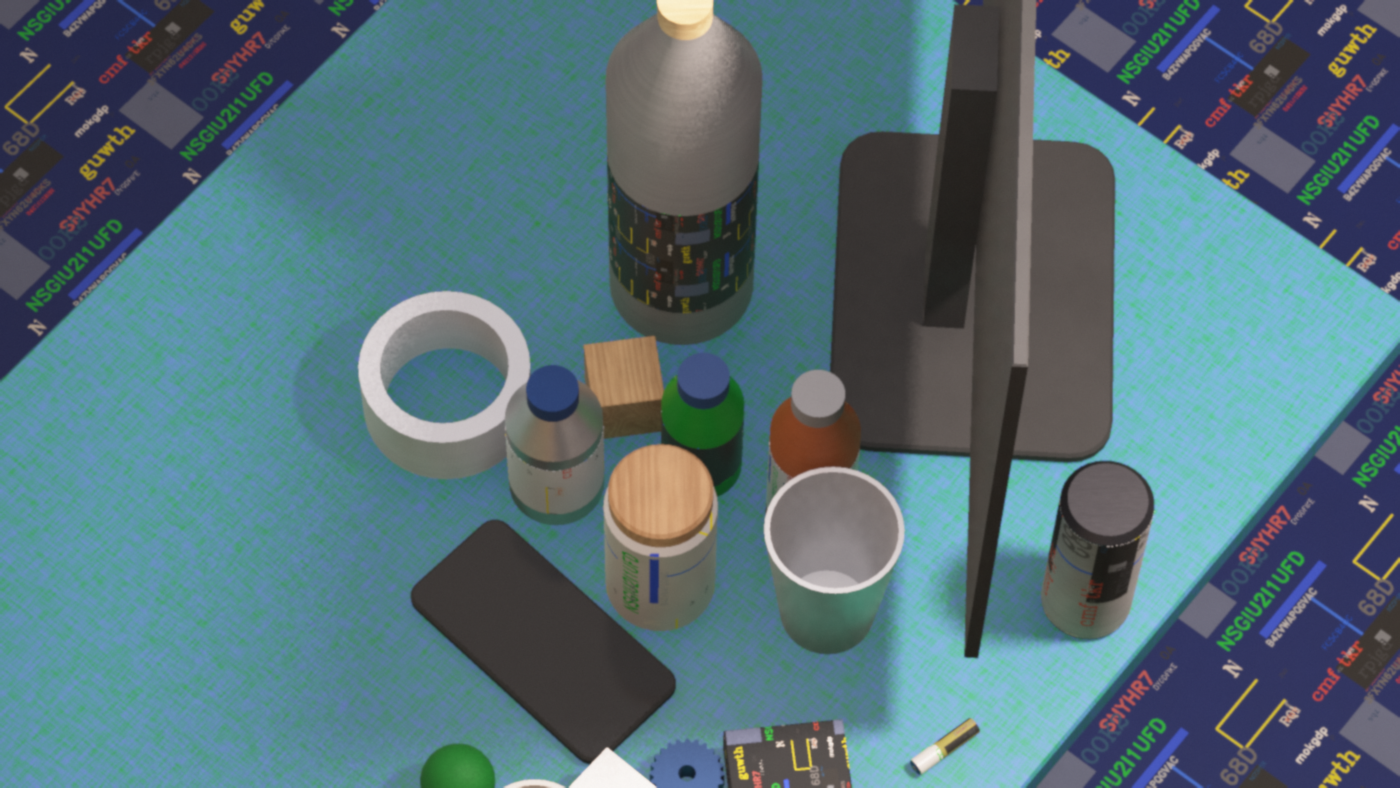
- What depth would a depth sensor at the camera report for the can at pixel [1097, 549]? Use a full sentence.
- The scene depth at the can at pixel [1097, 549] is 229 cm.
- How far do you reckon the spot at [1356, 731] is from the phone at pixel [543, 641]? Use a full sentence.
- The phone at pixel [543, 641] lies at a distance from the spot at [1356, 731] of about 108 cm.
- depth from camera for the battery at pixel [945, 746]
Use a full sentence.
- The battery at pixel [945, 746] lies at roughly 236 cm from the camera.
- Depth of the phone at pixel [543, 641] from the viewer? Use a full sentence.
- The estimated depth of the phone at pixel [543, 641] from the camera is 239 cm.
- Which is at less depth: the jar at pixel [660, 538] or the spot at [1356, 731]? Use a full sentence.
- Between the jar at pixel [660, 538] and the spot at [1356, 731], the lens is nearest to the jar at pixel [660, 538].
- Which of the spot at [1189, 70] and the spot at [682, 299] is the camera farther from? Use a full sentence.
- Ranking the spot at [1189, 70] and the spot at [682, 299] by depth, the farther comes out as the spot at [1189, 70].
- I need to know if the spot at [355, 456] is closer than 590 cm to the camera. Return a boolean.
- true
- Tell me the distance from the viewpoint to the spot at [481, 628]. Use a full sentence.
- From the viewpoint of this photo, the spot at [481, 628] is 239 cm away.
